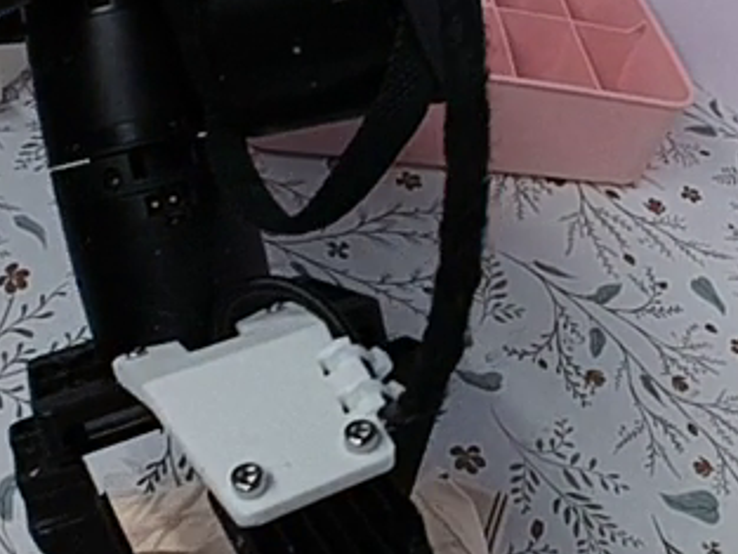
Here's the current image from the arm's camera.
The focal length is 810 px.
1. Tell me the distance from the camera to the spot at (651, 335). Report lengths in m.
approx. 0.453 m
2. How much distance separates the camera from the spot at (248, 399)? Report lengths in m.
approx. 0.167 m
3. Compute the depth of the spot at (166, 467) in camera coordinates. Report lengths in m.
approx. 0.355 m
4. Looking at this photo, would you say the spot at (694, 27) is nearer to the camera than the spot at (180, 265)?
no
5. Of the spot at (493, 38) and the spot at (170, 392), which one is farther from the camera?
the spot at (493, 38)
